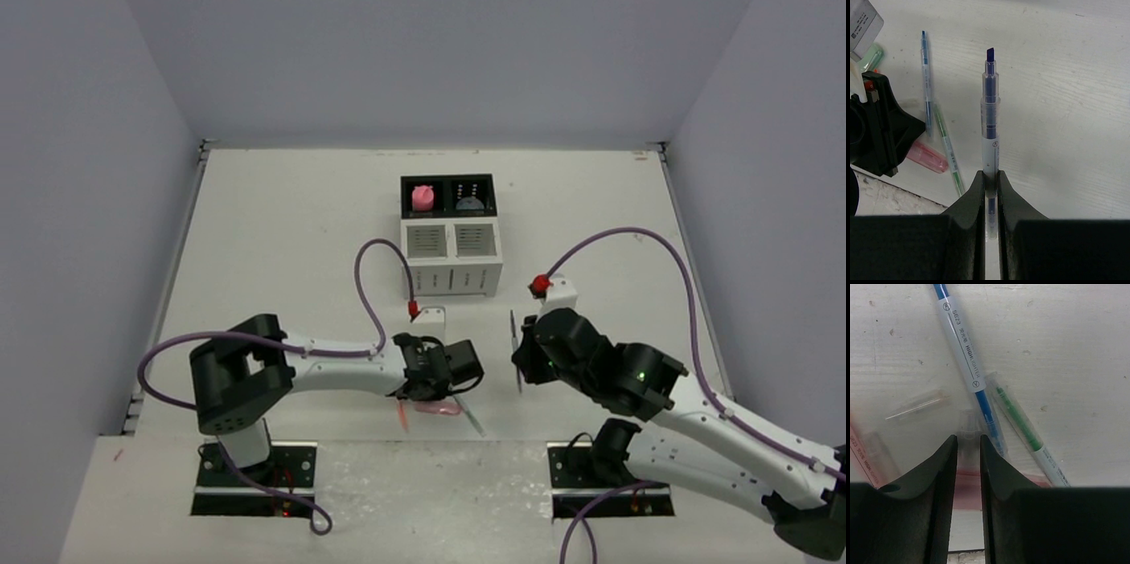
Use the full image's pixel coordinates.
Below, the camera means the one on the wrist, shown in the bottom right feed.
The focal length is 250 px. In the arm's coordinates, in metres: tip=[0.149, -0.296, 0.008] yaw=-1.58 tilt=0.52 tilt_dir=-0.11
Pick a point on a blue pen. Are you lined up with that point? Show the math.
Blue pen: pixel (962, 354)
Where the gripper would land: (965, 449)
Error right in the picture: about -0.002 m
Error up in the picture: about 0.057 m
Picture right, in the arm's axes = (cos(yaw), sin(yaw)) = (cos(-1.58), sin(-1.58)) = (-0.009, -1.000)
Picture up, in the arm's axes = (-sin(yaw), cos(yaw)) = (1.000, -0.009)
Move = error right * picture right + error up * picture up = -0.002 * (-0.009, -1.000) + 0.057 * (1.000, -0.009) = (0.057, 0.001) m
Target = tip + move = (0.149, -0.296) + (0.057, 0.001) = (0.206, -0.295) m
Distance to move = sqrt(0.057^2 + 0.001^2) = 0.057 m
Lined up (within 0.02 m)? 0.057 >= 0.02, so no
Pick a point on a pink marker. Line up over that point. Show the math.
Pink marker: pixel (962, 481)
Where the gripper would land: (965, 449)
Error right in the picture: about -0.002 m
Error up in the picture: about -0.021 m
Picture right, in the arm's axes = (cos(yaw), sin(yaw)) = (cos(-1.58), sin(-1.58)) = (-0.009, -1.000)
Picture up, in the arm's axes = (-sin(yaw), cos(yaw)) = (1.000, -0.009)
Move = error right * picture right + error up * picture up = -0.002 * (-0.009, -1.000) + (-0.021) * (1.000, -0.009) = (-0.021, 0.002) m
Target = tip + move = (0.149, -0.296) + (-0.021, 0.002) = (0.128, -0.294) m
Distance to move = sqrt((-0.021)^2 + 0.002^2) = 0.021 m
Lined up before moving (within 0.02 m)? 0.021 >= 0.02, so no
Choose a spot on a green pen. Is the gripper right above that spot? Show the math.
Green pen: pixel (1026, 438)
Where the gripper would land: (965, 449)
Error right in the picture: about 0.037 m
Error up in the picture: about 0.008 m
Picture right, in the arm's axes = (cos(yaw), sin(yaw)) = (cos(-1.58), sin(-1.58)) = (-0.009, -1.000)
Picture up, in the arm's axes = (-sin(yaw), cos(yaw)) = (1.000, -0.009)
Move = error right * picture right + error up * picture up = 0.037 * (-0.009, -1.000) + 0.008 * (1.000, -0.009) = (0.008, -0.037) m
Target = tip + move = (0.149, -0.296) + (0.008, -0.037) = (0.157, -0.333) m
Distance to move = sqrt(0.008^2 + (-0.037)^2) = 0.038 m
Lined up (within 0.02 m)? 0.038 >= 0.02, so no
